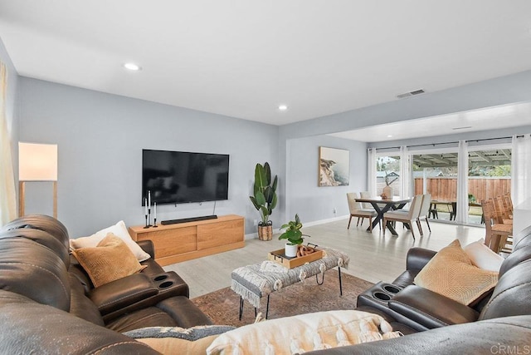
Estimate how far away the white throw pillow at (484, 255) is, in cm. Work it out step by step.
Opposite edges: (467, 244), (498, 272)
Actual size ≈ 28.2 cm
Apparent size = sqrt((498 - 467)^2 + (272 - 244)^2) = 42 px
Focal length ≈ 240 px
Distance = focal length * actual size / apparent size = 240 * 28.2 / 42 = 161.1 cm
